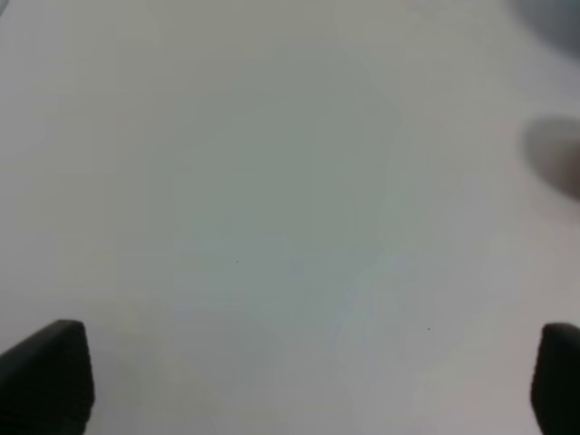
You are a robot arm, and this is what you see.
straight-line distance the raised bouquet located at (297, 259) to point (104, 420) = not in the image
point (448, 110) vs point (490, 229) farther = point (448, 110)
range to point (188, 28) = 49.0cm
bare white tabletop position in the image = (273, 200)
